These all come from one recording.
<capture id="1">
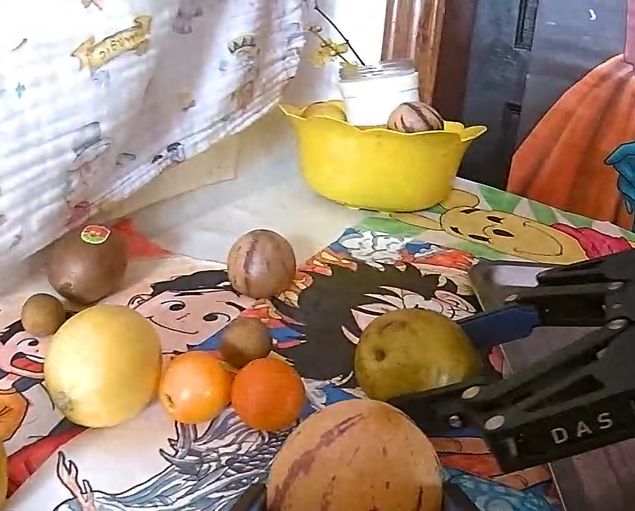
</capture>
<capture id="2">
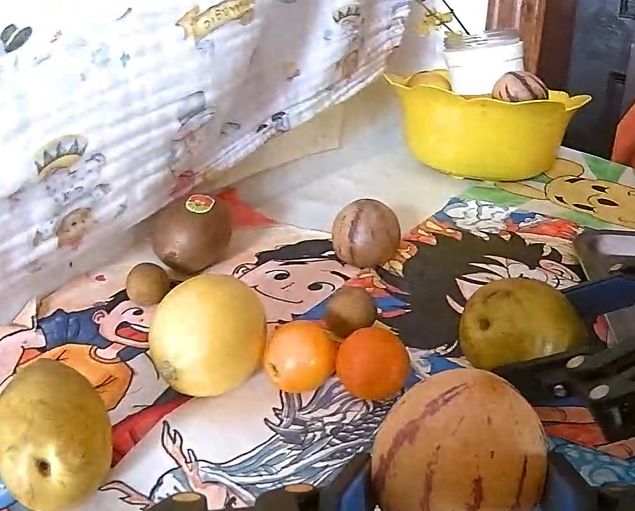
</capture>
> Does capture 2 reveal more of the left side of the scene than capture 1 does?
yes
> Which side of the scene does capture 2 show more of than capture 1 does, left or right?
left
